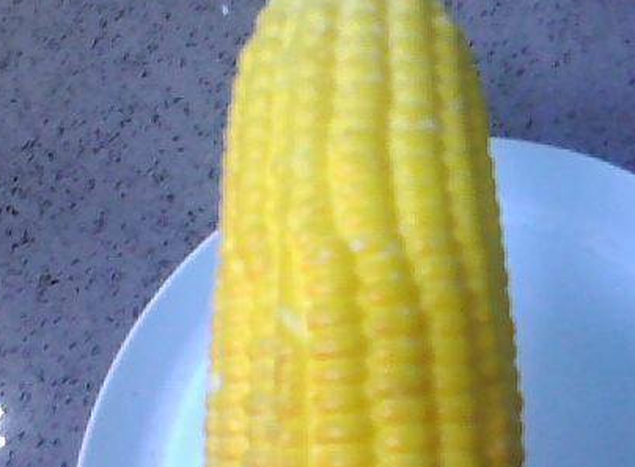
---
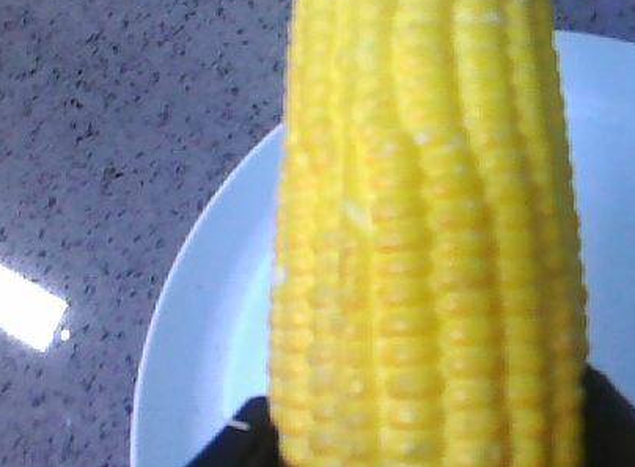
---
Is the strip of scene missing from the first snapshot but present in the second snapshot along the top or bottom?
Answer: bottom
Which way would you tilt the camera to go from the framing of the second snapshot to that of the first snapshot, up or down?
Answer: up
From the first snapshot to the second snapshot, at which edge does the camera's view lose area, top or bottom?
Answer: top
